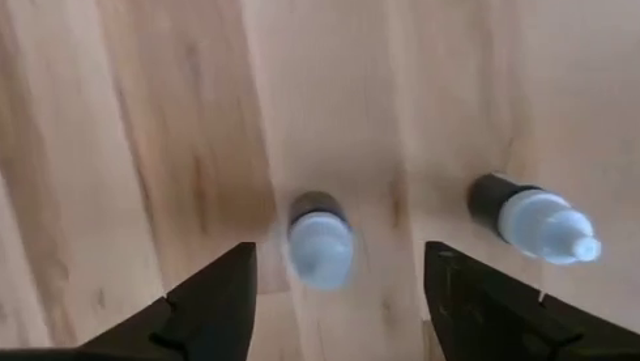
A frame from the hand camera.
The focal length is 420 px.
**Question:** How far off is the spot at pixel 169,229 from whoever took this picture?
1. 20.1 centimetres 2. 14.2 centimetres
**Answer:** 2

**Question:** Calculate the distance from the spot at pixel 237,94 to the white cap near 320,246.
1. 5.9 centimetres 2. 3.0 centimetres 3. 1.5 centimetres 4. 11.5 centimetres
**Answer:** 1

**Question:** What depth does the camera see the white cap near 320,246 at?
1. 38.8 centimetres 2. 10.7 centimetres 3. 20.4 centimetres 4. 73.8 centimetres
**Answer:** 2

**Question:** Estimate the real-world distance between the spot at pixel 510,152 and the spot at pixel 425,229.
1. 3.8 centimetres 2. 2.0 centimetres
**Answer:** 1

